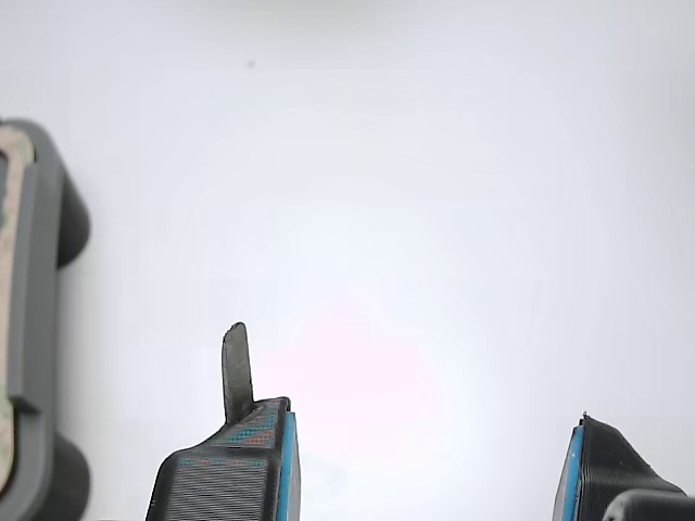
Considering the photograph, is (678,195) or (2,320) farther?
(678,195)

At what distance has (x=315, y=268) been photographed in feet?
1.03

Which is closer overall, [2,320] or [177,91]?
[2,320]

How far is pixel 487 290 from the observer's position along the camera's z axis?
0.31m

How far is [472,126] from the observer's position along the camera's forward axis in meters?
0.35

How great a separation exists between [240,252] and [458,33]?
0.552 feet

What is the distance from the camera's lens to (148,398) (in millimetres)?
287

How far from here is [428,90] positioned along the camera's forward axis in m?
0.36

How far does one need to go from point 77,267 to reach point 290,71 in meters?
0.14

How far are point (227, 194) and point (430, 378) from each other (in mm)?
120

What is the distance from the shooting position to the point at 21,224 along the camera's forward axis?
0.813 ft

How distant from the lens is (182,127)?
34.4cm

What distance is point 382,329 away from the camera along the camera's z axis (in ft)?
0.99

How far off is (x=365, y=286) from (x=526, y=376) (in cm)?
7.6

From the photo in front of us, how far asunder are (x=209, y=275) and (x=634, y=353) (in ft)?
0.60

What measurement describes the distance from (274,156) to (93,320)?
110 mm

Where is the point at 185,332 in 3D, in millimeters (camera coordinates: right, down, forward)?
(-71, 22, 299)

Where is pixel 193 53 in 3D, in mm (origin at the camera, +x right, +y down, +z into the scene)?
(-86, -117, 366)

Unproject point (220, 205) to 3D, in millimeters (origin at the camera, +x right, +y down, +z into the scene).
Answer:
(-61, -32, 325)

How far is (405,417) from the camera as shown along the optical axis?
28.6 cm

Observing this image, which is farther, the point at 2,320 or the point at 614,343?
the point at 614,343
